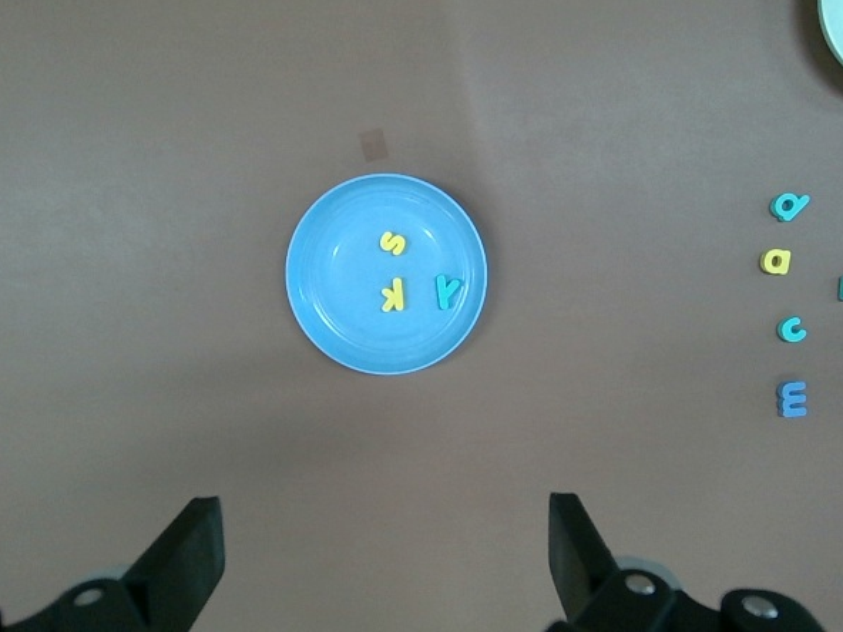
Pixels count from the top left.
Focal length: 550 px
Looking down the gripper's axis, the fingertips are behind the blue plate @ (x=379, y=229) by 40.0cm.
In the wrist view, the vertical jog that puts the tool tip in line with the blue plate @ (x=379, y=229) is 9.4cm up.
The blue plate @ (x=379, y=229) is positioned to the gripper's left.
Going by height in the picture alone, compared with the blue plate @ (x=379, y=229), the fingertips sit lower.
